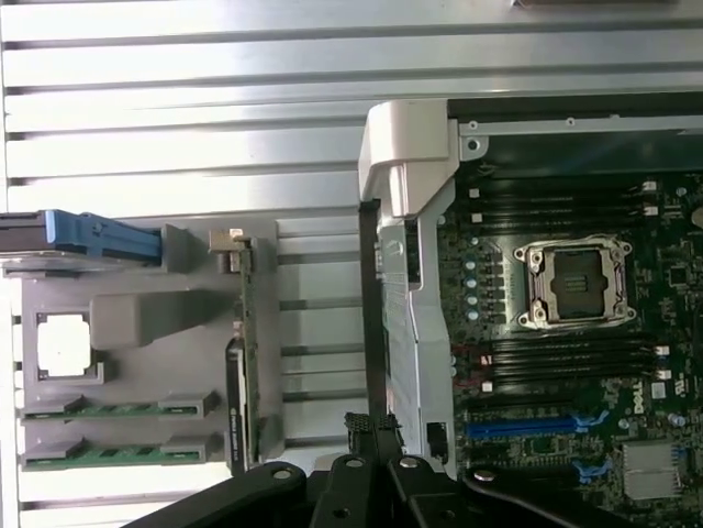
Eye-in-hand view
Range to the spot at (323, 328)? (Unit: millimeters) approximately 377 mm
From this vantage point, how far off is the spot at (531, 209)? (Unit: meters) approximately 0.365 m
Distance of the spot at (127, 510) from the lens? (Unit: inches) approximately 14.4 in
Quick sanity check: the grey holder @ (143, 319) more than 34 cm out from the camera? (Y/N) N
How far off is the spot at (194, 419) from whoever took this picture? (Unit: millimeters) approximately 343 mm
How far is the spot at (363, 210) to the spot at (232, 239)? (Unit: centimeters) approximately 13.8 cm
